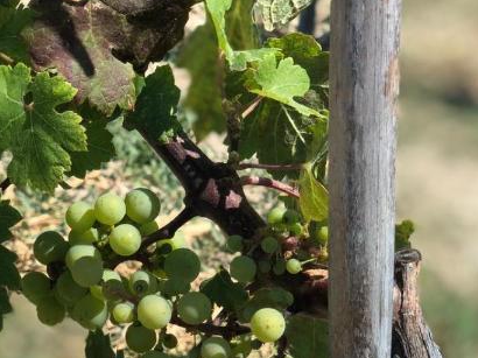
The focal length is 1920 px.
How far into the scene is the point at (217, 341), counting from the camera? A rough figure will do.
81 cm
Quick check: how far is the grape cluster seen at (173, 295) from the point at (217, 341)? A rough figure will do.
3 cm
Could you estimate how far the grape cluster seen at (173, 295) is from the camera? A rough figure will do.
83 cm
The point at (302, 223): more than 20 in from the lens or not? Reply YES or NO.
YES
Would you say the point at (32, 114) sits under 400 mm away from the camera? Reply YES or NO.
NO
